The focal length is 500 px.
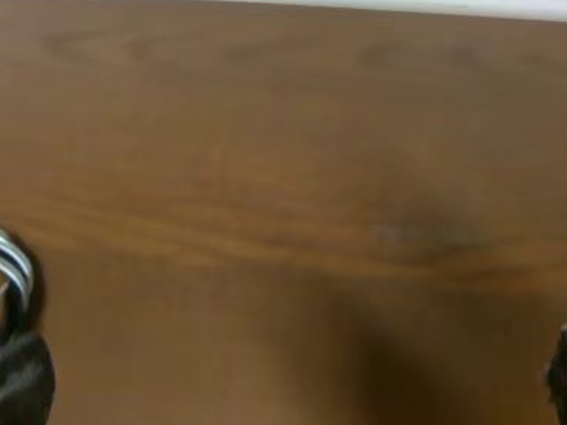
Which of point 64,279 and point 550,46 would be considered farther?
point 550,46

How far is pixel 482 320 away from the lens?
0.323m

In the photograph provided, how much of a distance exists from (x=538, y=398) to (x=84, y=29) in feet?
1.760

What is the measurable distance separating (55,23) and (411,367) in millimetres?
508

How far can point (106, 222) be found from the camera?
379 mm

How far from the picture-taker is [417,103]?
0.450m

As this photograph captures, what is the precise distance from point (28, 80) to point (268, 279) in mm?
328

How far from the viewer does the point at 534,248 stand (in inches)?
13.93

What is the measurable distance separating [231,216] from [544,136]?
0.276m

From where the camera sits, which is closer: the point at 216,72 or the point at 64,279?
the point at 64,279

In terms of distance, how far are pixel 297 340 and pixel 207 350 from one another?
5.8 centimetres

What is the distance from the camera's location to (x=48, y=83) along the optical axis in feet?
1.580

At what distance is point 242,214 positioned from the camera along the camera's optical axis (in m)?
0.380

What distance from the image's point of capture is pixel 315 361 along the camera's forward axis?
1.019ft

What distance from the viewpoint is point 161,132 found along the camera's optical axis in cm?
43.6

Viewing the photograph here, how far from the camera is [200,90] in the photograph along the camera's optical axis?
1.534 feet

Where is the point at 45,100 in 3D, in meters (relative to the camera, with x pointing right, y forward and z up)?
(-0.225, 0.467, 0.106)

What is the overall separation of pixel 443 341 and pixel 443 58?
0.298m

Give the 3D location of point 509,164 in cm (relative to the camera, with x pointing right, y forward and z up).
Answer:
(18.6, 40.2, 4.0)

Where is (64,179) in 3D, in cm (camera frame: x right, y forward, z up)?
(-17.9, 40.7, 2.7)

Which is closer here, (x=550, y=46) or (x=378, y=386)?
(x=378, y=386)

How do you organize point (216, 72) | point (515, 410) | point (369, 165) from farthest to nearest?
point (216, 72)
point (369, 165)
point (515, 410)

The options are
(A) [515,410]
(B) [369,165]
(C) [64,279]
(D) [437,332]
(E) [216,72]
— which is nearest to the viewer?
(A) [515,410]
